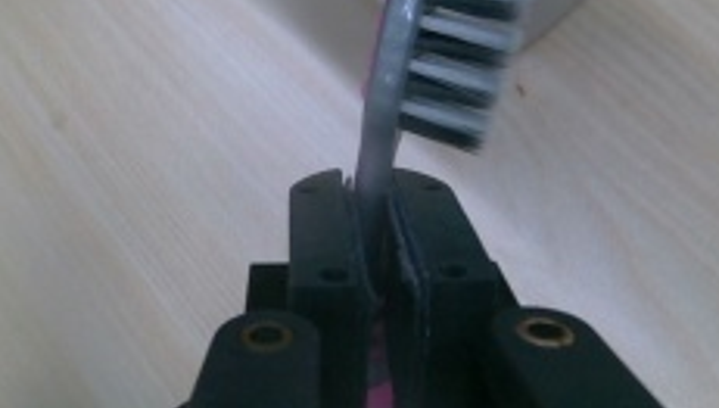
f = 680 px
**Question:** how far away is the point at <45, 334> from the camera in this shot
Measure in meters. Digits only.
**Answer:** 0.207

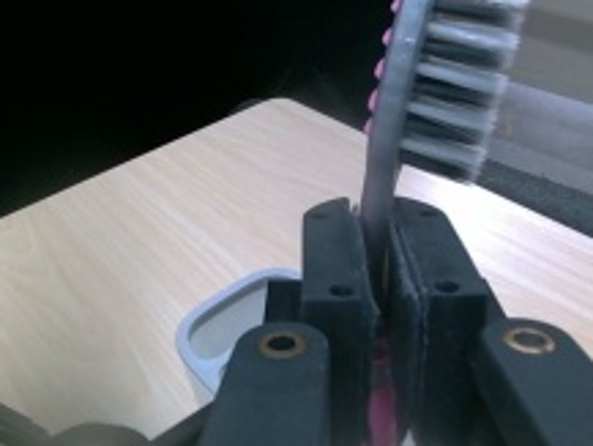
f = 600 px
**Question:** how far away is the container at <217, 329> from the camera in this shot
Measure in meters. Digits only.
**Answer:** 0.308

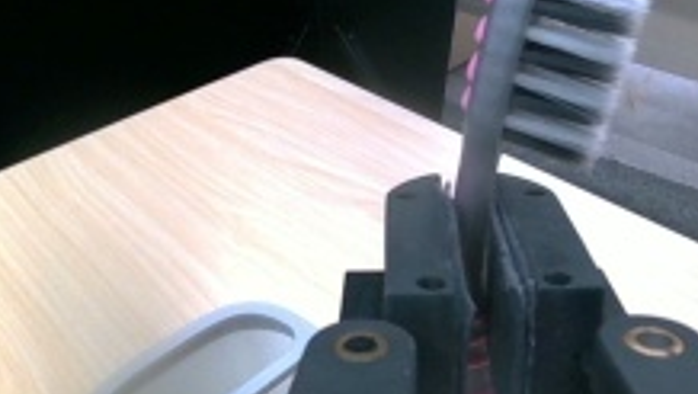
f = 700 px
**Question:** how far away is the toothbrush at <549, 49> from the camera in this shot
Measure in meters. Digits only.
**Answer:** 0.087

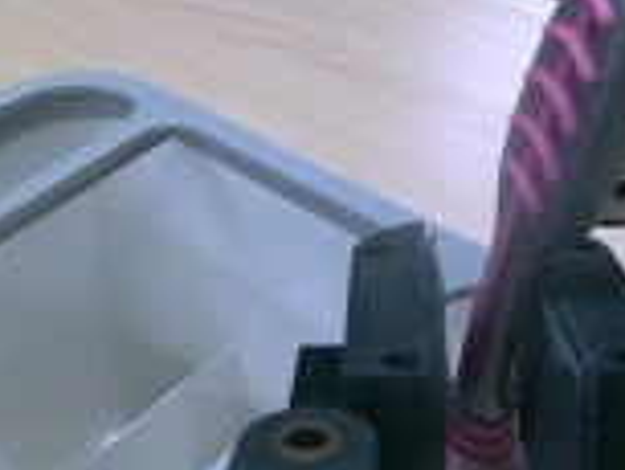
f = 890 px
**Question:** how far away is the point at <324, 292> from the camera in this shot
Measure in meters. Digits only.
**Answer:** 0.185

